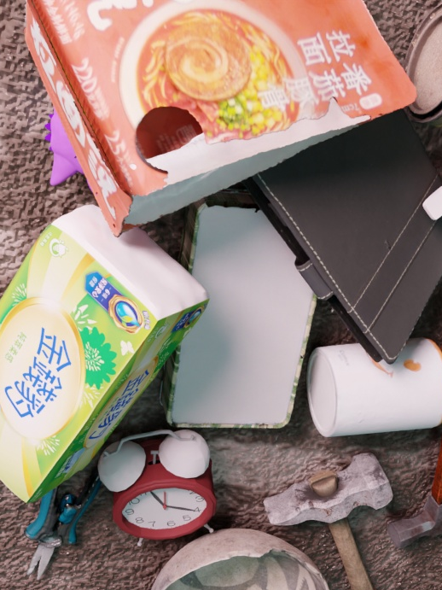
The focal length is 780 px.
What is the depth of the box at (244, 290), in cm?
65.0
